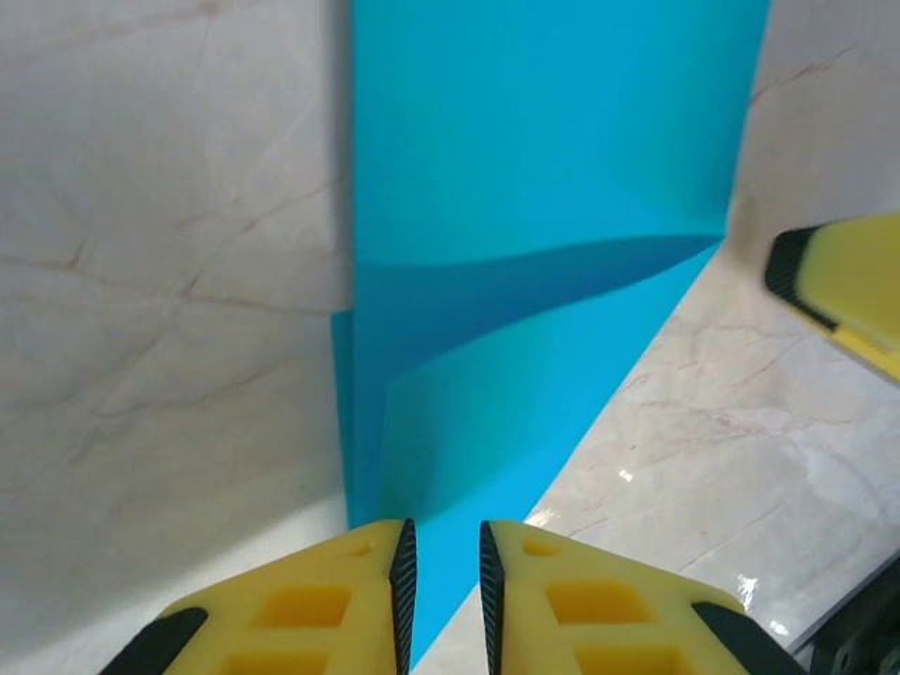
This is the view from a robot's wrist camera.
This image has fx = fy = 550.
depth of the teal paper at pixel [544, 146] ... 107 mm
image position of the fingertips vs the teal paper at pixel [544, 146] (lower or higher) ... lower
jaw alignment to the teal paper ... right 19 mm, up 59 mm
